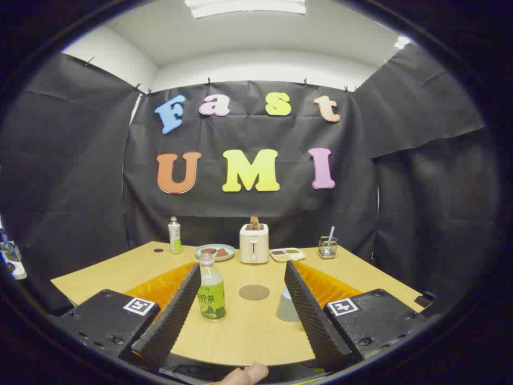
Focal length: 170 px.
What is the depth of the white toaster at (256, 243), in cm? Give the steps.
Real size ≈ 12.2 cm
Edge pixels: (239, 243), (268, 243)
Size in pixels = 268 − 239 = 29 px
Depth = focal length × real size / size in pixels = 170 × 12.2 / 29 = 71.5 cm
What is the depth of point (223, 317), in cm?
30.3
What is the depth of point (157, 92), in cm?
105.1
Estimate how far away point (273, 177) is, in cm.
104.0
